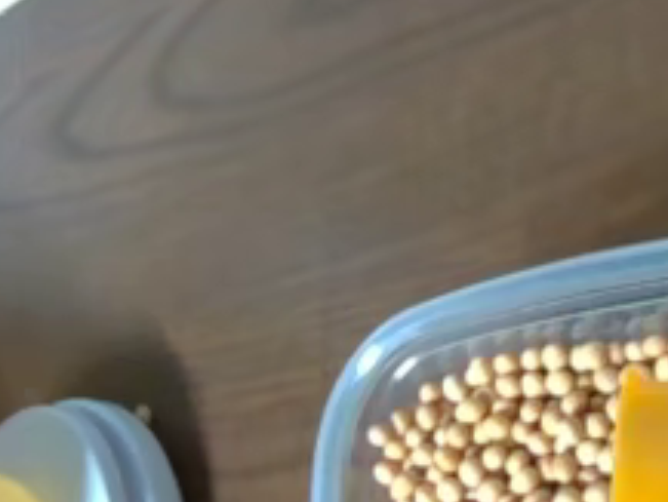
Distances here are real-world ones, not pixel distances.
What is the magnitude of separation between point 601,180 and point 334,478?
0.124 m

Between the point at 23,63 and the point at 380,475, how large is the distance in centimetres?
45.5

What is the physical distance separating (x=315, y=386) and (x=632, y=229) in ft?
0.467

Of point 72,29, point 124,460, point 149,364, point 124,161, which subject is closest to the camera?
point 124,460

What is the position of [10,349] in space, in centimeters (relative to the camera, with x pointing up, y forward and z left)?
(-5.3, 56.8, 16.2)

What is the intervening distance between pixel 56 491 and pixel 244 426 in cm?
7.6

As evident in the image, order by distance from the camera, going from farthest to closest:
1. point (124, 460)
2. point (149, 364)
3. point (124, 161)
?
point (124, 161)
point (149, 364)
point (124, 460)

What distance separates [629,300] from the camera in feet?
0.683

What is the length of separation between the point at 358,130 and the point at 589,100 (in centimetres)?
10.8

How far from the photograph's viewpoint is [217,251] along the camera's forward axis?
1.474ft

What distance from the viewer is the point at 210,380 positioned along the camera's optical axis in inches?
16.89

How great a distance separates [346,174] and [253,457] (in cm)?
11.4

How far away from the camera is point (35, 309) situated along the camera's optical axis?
55.8 centimetres

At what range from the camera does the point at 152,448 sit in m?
0.423

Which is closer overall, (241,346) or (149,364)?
(241,346)

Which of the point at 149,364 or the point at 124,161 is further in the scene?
the point at 124,161

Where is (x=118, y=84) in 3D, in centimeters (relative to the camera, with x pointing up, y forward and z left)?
(8.1, 54.9, 10.2)

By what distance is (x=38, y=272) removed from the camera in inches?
22.22

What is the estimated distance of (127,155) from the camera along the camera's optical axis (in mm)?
525

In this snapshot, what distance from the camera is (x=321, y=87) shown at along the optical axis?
0.421 meters

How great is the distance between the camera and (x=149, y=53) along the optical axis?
53.3 cm

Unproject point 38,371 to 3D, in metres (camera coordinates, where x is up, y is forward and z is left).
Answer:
(-0.061, 0.540, 0.142)
